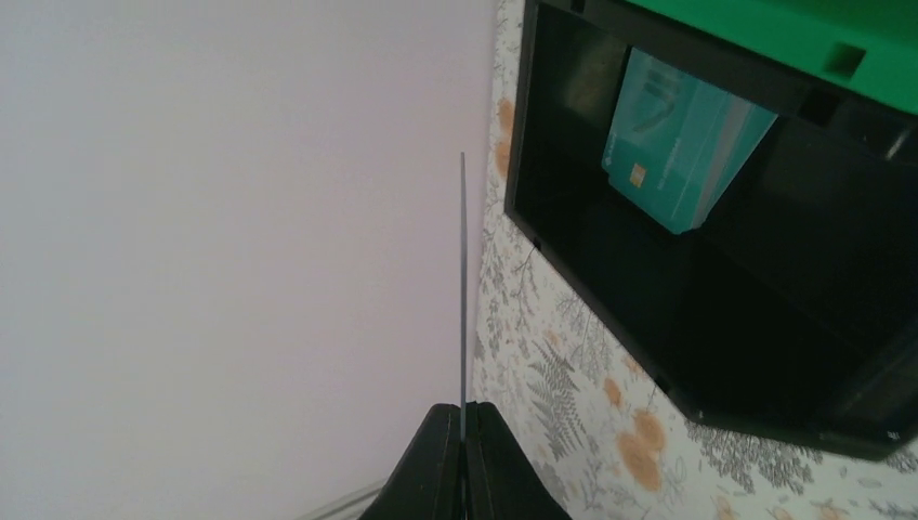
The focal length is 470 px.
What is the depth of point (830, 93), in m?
0.098
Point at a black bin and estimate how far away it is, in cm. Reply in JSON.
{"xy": [585, 282], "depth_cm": 20.9}
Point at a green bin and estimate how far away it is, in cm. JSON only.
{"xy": [779, 27], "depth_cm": 10.3}
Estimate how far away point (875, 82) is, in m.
0.091
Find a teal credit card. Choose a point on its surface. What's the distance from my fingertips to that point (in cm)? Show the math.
Where the fingertips would meet: pixel (470, 429), depth ~ 9.5 cm
Teal credit card: pixel (682, 141), depth ~ 20.4 cm
Ahead = object depth - fingertip depth = 20.4 - 9.5 = 10.9 cm
Right of the fingertips ~ 9.6 cm
Down from the fingertips ~ -8.8 cm
Straight-line distance = sqrt(ahead**2 + right**2 + down**2) = sqrt(10.9**2 + 9.6**2 + (-8.8)**2) = 17.0 cm
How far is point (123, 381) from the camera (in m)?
0.420
